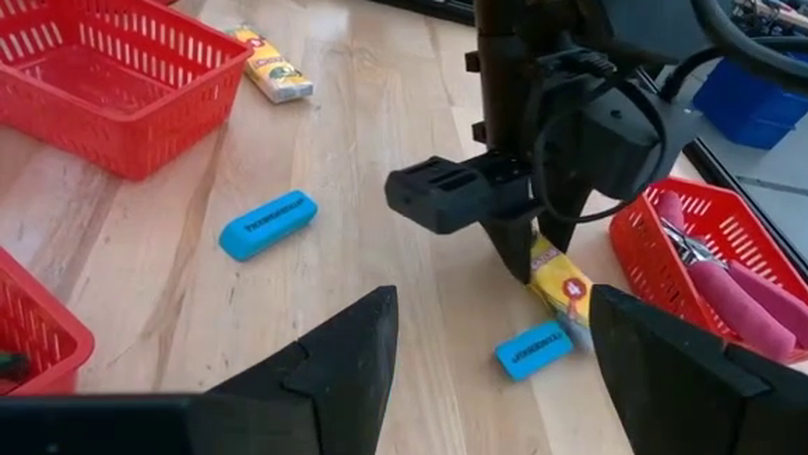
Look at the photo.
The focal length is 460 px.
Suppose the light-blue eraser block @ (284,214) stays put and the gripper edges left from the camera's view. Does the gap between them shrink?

yes

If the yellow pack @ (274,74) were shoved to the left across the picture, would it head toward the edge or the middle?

the edge

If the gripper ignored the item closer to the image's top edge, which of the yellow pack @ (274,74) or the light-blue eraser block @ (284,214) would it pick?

the light-blue eraser block

